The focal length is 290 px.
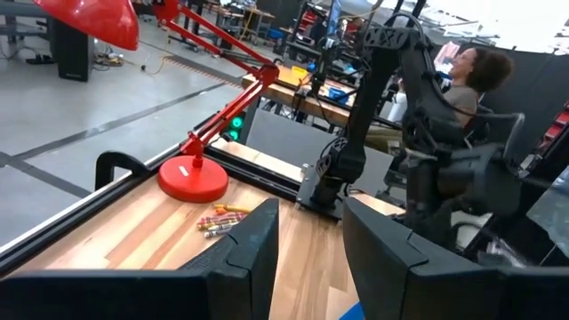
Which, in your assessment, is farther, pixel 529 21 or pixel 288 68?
pixel 529 21

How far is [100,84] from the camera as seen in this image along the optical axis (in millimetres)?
3222

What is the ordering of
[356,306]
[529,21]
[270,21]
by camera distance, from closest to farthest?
[356,306] < [529,21] < [270,21]

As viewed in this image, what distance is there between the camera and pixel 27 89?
2.618 m

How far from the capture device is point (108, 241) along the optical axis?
1.440ft

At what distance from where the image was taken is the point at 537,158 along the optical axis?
545 millimetres

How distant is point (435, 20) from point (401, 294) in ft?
17.457

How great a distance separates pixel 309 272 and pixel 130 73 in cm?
414.2

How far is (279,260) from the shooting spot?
0.517 meters

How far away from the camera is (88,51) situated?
10.089 ft

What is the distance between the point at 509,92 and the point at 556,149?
3760 millimetres

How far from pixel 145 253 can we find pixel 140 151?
2.099 metres

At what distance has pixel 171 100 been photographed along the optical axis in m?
3.447

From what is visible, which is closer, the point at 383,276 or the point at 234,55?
the point at 383,276

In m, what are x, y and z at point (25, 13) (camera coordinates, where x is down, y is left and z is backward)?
(-1.577, 2.768, -3.032)

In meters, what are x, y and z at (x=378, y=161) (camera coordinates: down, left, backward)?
(-0.006, -0.538, -1.683)

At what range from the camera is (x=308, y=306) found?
0.453 m
